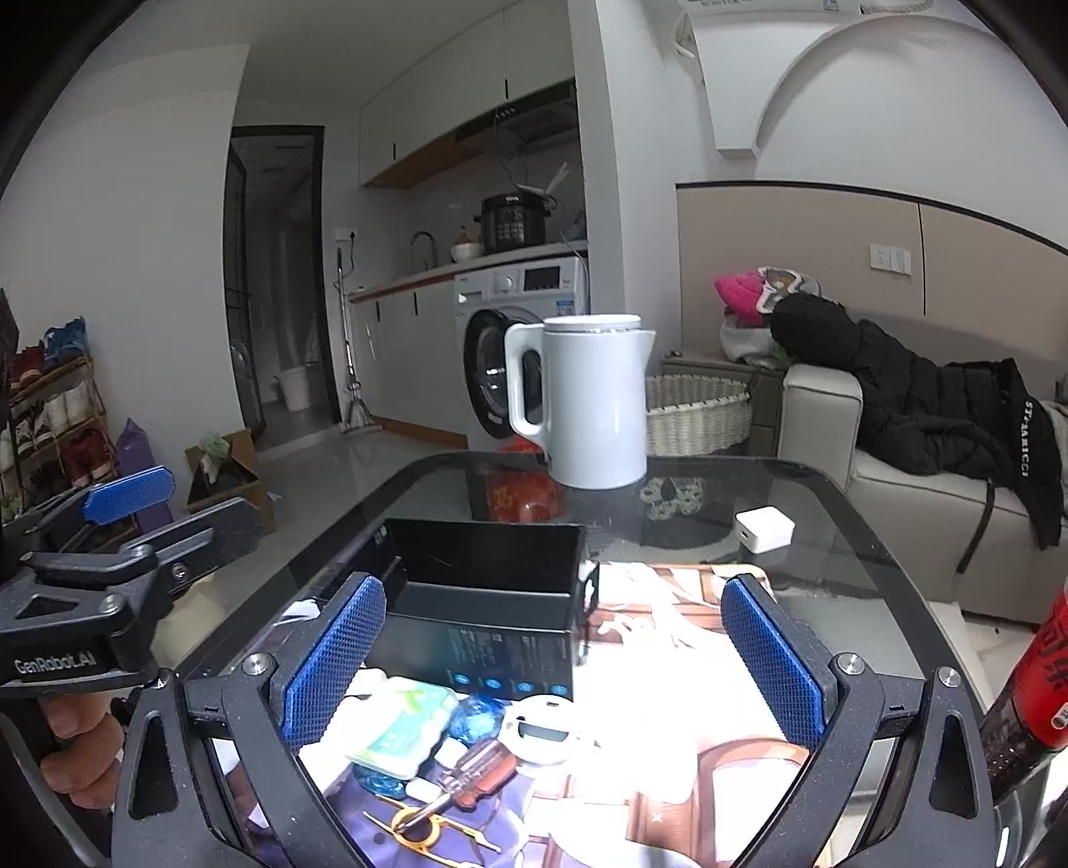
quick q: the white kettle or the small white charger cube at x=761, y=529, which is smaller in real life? The small white charger cube.
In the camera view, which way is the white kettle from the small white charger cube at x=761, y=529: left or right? Left.
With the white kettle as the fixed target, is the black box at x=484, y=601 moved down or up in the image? Up.
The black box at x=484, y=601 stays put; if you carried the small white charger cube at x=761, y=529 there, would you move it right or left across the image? Left.
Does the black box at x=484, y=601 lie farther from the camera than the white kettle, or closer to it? Closer.
